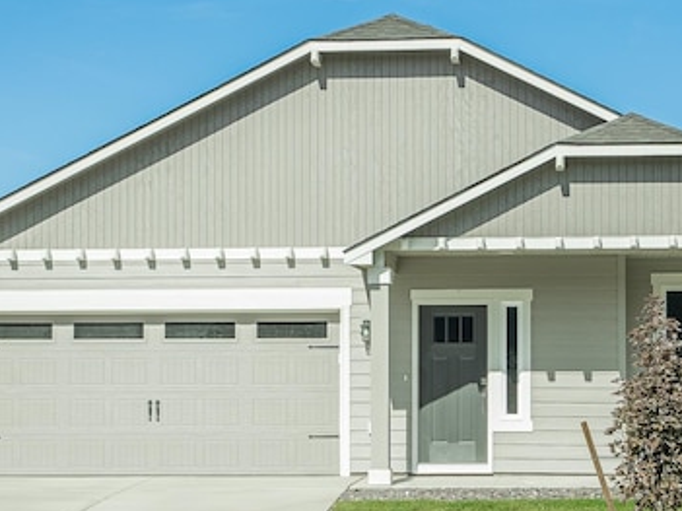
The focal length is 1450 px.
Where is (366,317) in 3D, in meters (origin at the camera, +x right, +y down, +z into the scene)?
(0.35, 0.87, 20.19)

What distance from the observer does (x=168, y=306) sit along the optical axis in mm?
20374

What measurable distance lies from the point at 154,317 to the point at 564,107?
259 inches

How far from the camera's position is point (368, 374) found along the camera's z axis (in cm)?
2010

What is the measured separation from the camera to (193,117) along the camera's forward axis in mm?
20904

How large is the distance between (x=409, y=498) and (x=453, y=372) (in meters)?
3.06

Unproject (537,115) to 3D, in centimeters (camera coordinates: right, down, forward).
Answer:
(284, -203, 2093)

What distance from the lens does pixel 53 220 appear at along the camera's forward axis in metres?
20.9

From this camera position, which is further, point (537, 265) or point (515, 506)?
point (537, 265)

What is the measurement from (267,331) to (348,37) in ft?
14.5

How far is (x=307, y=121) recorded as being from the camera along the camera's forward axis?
68.8ft

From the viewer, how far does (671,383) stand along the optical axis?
44.3 ft

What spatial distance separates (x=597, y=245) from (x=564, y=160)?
1.16 m

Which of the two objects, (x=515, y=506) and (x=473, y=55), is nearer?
(x=515, y=506)

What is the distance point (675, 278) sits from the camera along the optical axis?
64.3 feet

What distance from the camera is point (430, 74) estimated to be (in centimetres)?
2103

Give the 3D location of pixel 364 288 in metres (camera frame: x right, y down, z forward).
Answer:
(0.33, 0.46, 20.27)

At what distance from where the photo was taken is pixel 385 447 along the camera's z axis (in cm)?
1844

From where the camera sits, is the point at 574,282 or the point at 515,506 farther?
the point at 574,282

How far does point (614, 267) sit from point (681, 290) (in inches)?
39.2

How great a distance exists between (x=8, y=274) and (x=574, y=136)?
8.24 m
